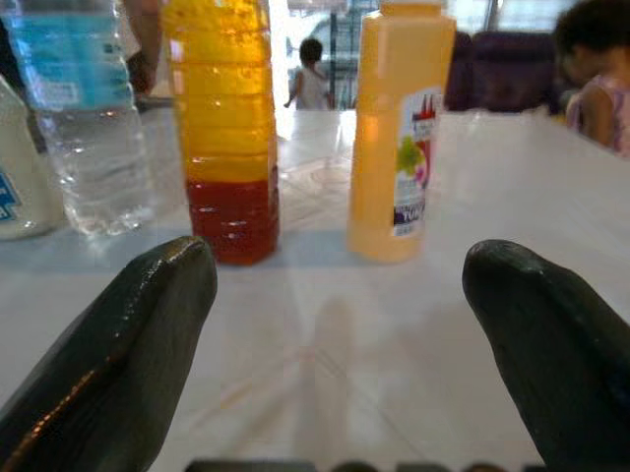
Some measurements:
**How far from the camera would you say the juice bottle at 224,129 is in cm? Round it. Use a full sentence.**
The depth at the juice bottle at 224,129 is 24 cm.

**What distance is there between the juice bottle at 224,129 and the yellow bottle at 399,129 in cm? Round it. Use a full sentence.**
From the juice bottle at 224,129 to the yellow bottle at 399,129 it is 10 cm.

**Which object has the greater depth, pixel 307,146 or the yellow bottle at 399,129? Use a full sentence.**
Depth comparison of pixel 307,146 and the yellow bottle at 399,129: the farther is pixel 307,146.

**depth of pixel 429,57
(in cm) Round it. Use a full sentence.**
Pixel 429,57 sits 23 cm from the camera.

